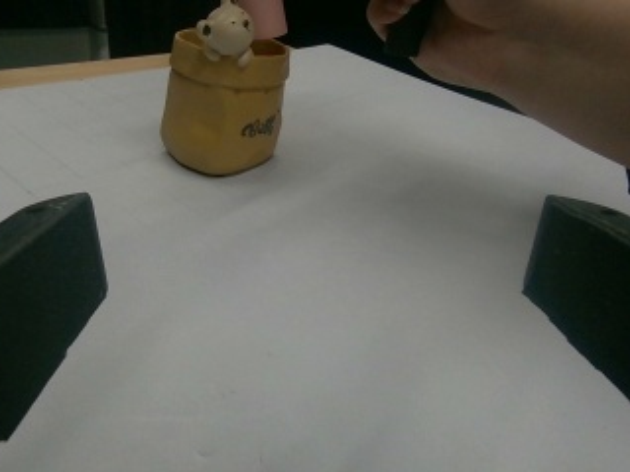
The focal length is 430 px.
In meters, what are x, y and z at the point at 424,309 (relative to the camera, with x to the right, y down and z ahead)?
(0.055, 0.038, 0.220)

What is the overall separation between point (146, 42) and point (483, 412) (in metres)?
1.77

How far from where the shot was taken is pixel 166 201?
250 mm

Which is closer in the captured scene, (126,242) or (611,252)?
(611,252)

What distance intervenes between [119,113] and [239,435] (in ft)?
0.92

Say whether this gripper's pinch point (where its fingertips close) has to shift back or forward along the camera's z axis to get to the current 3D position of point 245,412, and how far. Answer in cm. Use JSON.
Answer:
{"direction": "forward", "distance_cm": 4.6}

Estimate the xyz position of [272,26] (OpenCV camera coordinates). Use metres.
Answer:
(-0.027, -0.134, 0.271)

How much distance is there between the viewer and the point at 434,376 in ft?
0.61

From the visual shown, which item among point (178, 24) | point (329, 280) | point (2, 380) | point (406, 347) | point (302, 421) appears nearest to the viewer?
point (2, 380)

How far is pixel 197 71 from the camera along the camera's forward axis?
0.815 ft

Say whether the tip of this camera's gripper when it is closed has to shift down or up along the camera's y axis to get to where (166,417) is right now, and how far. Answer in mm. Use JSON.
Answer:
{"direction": "down", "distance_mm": 68}

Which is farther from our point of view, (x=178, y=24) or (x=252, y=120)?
(x=178, y=24)

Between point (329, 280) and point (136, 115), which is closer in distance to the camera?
point (329, 280)

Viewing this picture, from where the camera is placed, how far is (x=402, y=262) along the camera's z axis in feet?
0.82

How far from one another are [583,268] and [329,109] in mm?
388

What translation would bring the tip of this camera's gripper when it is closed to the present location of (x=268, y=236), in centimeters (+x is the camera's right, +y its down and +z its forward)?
(-2.6, 0.5, 13.4)

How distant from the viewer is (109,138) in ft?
0.97

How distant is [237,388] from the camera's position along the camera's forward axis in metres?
0.16

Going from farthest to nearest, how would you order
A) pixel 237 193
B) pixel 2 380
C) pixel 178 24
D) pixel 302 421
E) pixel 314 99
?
pixel 178 24 → pixel 314 99 → pixel 237 193 → pixel 302 421 → pixel 2 380

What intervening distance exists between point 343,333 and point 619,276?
0.447 ft

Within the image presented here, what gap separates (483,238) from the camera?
29.0cm

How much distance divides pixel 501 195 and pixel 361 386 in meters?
0.24

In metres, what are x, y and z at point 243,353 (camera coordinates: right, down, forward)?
(-0.030, 0.048, 0.175)

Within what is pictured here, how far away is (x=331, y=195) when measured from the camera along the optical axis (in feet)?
0.97

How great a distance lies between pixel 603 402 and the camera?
7.70 inches

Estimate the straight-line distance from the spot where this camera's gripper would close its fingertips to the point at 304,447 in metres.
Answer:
0.09

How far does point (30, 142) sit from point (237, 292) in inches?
7.42
